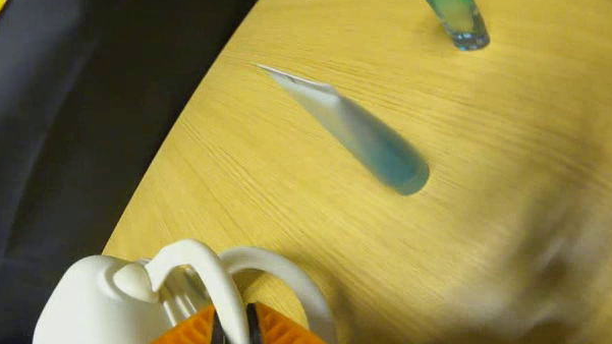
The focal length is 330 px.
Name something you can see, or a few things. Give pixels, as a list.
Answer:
- worktop (556,206)
- white pump bottle (97,323)

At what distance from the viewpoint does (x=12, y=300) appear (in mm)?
416

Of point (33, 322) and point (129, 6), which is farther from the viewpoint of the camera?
point (33, 322)

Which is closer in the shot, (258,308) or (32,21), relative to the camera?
(258,308)

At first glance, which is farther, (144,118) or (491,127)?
(144,118)

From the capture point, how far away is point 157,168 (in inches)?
18.91

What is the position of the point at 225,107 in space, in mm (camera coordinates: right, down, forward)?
(-106, -99, 417)

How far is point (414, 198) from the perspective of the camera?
0.699 feet

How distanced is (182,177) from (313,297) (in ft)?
1.038

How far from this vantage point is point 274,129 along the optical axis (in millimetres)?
336

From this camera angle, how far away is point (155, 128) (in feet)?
1.588

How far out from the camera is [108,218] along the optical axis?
19.53 inches

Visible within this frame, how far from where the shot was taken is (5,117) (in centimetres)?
31.6

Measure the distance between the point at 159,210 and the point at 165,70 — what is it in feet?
0.814

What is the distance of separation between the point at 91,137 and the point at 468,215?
50.3 centimetres

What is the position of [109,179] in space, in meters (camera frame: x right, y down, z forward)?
(-0.326, 0.016, 0.469)

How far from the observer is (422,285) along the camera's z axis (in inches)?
7.21

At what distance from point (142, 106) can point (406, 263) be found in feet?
1.481
